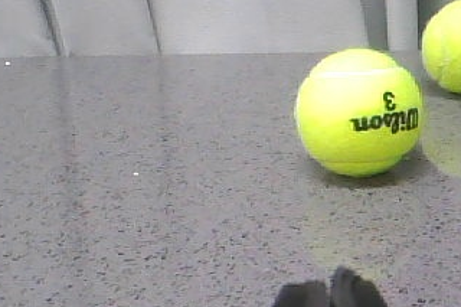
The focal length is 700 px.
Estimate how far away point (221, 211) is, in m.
0.357
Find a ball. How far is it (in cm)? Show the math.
Pixel: (359, 101)
Edges: (294, 113), (421, 113)
Size in the image = 421 - 294 = 127 px
Actual size ~ 6.5 cm
Depth = focal length * actual size / size in the image = 700 * 6.5 / 127 = 35.8 cm
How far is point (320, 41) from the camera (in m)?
0.643
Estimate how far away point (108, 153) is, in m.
0.439
